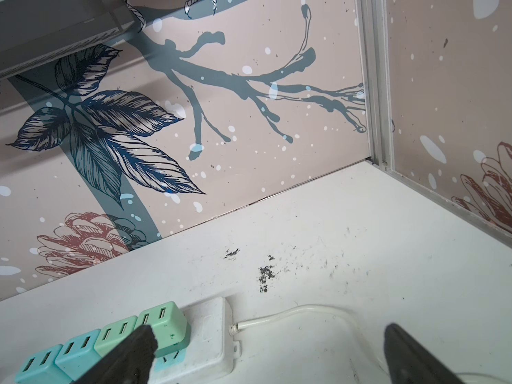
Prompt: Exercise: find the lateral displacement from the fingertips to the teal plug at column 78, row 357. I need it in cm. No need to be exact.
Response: For the teal plug at column 78, row 357: 19 cm to the left.

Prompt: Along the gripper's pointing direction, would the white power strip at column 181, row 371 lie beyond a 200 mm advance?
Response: no

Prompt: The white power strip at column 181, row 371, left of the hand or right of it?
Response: My answer: left.

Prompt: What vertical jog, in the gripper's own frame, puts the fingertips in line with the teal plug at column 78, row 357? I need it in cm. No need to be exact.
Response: In gripper coordinates, the vertical correction needed to align with the teal plug at column 78, row 357 is 14 cm down.

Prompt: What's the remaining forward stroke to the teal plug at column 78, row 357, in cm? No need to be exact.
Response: 8 cm in the pointing direction.

